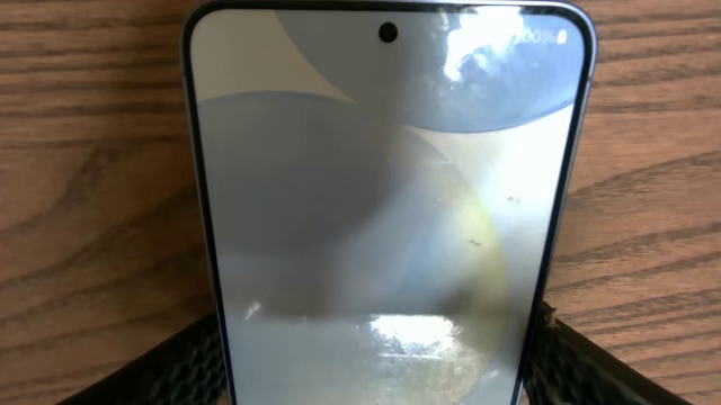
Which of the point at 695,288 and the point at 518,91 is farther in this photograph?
the point at 695,288

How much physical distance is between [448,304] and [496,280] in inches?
0.46

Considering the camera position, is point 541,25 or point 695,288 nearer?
point 541,25

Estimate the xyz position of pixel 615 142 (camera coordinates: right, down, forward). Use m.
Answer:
(0.057, -0.014, 0.081)

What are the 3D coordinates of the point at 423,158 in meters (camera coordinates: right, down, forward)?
(0.012, -0.009, 0.070)

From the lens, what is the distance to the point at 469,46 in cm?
6.3

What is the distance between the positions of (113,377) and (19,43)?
0.069m

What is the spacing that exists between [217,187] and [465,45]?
0.174 ft

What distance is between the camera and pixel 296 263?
3.11 inches

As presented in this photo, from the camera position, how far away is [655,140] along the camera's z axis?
8.1cm

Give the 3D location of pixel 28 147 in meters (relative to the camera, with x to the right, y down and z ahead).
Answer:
(-0.075, -0.012, 0.081)

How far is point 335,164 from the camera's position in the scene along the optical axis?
0.232 ft

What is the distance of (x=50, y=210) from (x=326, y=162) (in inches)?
2.76

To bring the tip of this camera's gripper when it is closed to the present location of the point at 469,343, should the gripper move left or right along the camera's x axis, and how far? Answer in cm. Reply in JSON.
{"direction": "right", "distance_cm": 2.7}

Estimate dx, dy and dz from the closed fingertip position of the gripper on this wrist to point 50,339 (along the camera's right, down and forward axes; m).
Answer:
(-0.084, 0.004, 0.004)

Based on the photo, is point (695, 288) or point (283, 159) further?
point (695, 288)

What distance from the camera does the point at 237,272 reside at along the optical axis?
0.261 ft

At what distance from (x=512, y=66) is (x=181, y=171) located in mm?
72

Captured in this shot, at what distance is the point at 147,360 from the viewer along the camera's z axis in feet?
0.224

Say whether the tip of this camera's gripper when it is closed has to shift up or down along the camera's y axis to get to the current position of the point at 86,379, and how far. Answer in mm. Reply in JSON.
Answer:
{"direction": "down", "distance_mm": 17}

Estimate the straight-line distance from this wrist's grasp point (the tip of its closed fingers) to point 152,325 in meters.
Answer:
0.055

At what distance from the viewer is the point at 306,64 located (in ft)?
0.210

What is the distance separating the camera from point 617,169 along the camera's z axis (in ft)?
0.274

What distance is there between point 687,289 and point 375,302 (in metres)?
0.083

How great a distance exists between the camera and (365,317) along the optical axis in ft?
0.277
